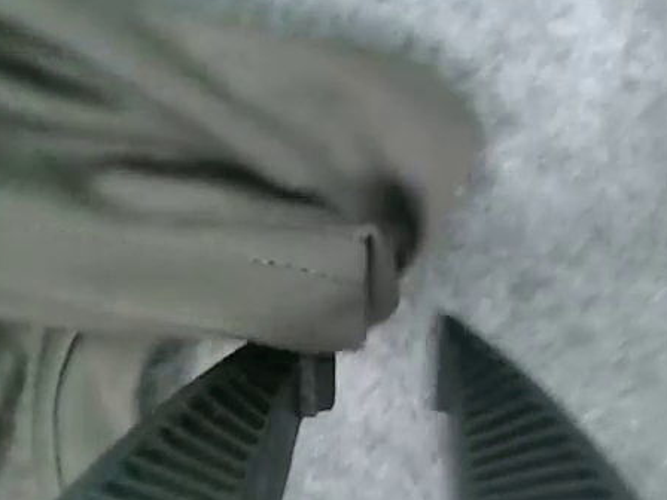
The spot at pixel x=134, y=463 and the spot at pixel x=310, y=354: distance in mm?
40 mm
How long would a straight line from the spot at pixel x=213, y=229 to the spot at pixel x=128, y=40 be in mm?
37 mm
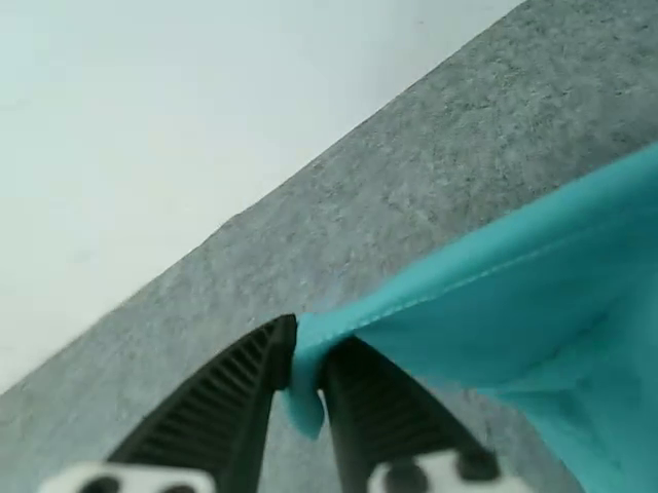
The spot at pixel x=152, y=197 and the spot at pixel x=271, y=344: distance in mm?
311 mm
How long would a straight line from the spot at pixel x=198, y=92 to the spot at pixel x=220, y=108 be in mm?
19 mm
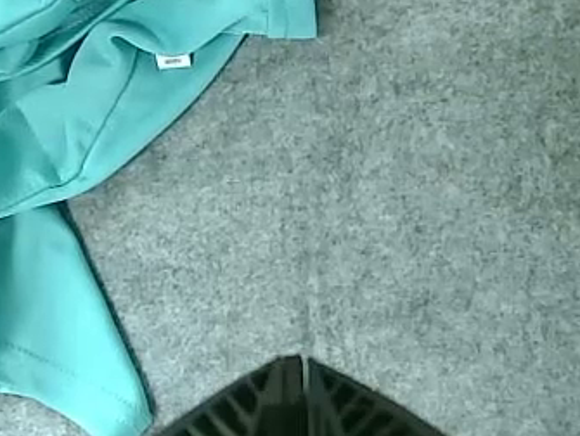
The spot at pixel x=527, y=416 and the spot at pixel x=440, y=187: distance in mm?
73 mm
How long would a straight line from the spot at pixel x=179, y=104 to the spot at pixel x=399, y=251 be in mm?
81 mm
